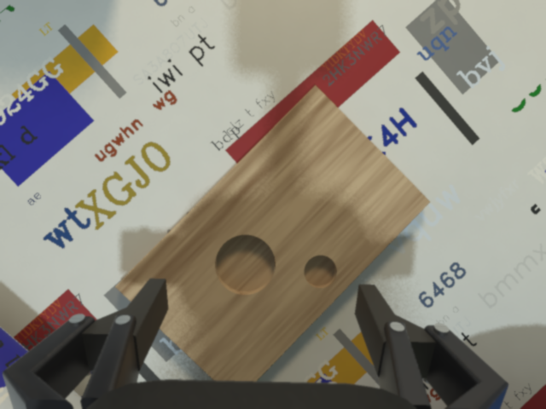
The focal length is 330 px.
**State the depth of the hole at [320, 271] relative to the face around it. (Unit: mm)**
5 millimeters

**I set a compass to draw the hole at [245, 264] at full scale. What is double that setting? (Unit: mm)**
31 millimeters

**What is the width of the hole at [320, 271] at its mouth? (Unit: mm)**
17 millimeters

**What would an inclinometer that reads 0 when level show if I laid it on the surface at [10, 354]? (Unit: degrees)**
87 deg

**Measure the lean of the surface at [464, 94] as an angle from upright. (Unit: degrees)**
90 deg

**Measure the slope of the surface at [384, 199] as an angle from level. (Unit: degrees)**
0 deg

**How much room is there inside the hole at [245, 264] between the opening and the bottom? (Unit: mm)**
6 millimeters

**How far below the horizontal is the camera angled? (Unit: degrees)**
87 deg

